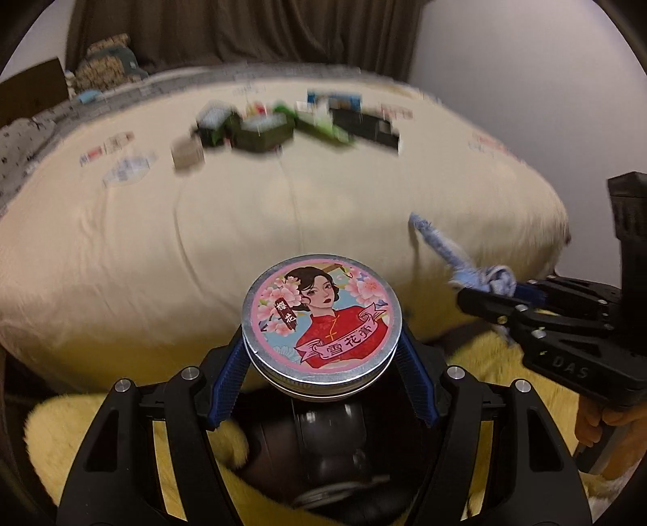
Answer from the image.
**Question:** I'd like to know how much farther the surface at (x=465, y=238) is than the surface at (x=391, y=340) from where the camera is. Report lengths in centimeters. Leave out the unit.
**Answer:** 15.5

**Question:** Give an estimate of the distance between the surface at (x=391, y=340) and the surface at (x=465, y=238). Report lengths in centimeters. Leave out the unit.
**Answer:** 20.6

**Question:** Looking at this photo, what's the depth of the surface at (x=294, y=177)? Report lengths in centimeters. Leave out the unit.
**Answer:** 22.2

**Question:** The surface at (x=239, y=357) — depth? Report lengths in centimeters. Leave out the unit.
**Answer:** 8.3

